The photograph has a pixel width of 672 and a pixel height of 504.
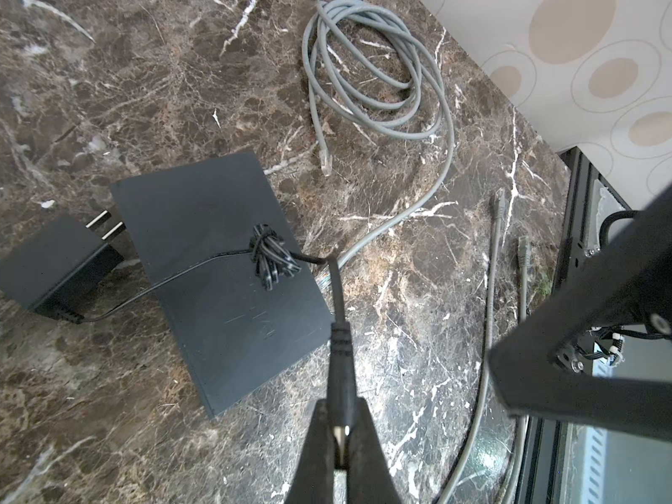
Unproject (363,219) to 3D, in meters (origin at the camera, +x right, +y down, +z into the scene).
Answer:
(0.029, -0.031, 0.293)

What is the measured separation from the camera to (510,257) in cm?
37.3

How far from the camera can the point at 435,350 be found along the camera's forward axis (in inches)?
11.29

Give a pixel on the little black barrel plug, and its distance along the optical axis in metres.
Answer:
(342, 366), 0.082 metres

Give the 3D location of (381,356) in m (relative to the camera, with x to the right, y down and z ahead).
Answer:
(0.042, 0.090, 0.261)

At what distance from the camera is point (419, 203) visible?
0.29 metres

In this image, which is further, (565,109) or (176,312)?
(565,109)

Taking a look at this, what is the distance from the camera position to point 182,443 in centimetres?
18.8

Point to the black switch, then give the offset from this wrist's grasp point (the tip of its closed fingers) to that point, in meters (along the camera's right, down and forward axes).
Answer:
(220, 284), offset (-0.081, -0.030, 0.105)

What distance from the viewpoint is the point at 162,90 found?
0.24 meters

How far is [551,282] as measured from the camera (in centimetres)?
39.6

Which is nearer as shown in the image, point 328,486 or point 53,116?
point 328,486

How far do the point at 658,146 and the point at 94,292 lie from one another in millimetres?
800

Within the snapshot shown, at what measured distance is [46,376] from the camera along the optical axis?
0.560ft

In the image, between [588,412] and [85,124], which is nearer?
[588,412]

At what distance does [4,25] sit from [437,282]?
414 millimetres

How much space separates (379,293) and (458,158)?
22.6cm

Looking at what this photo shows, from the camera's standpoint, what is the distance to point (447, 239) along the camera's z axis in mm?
334

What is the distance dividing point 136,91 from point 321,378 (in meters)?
0.27
